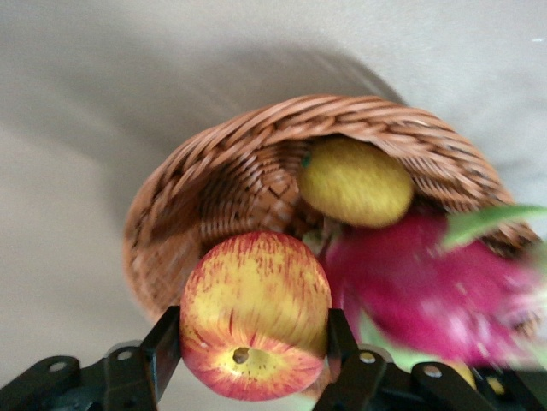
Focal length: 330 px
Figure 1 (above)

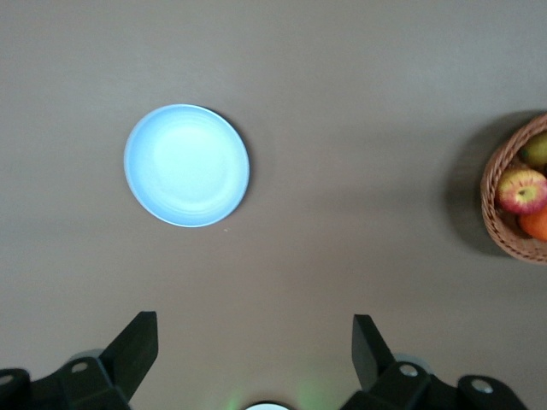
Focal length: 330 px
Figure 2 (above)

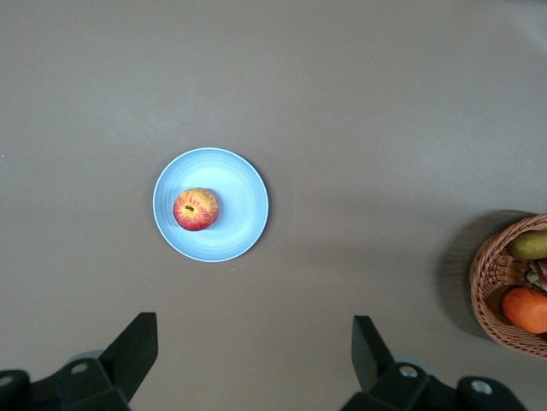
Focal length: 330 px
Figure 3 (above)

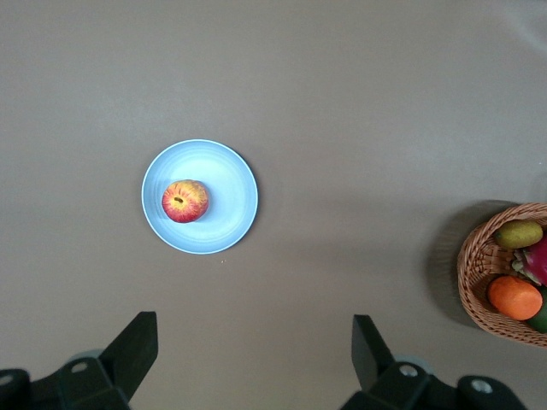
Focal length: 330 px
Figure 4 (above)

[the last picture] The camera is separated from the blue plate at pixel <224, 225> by 59.2 cm.
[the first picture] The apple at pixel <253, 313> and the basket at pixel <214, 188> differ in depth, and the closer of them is the apple.
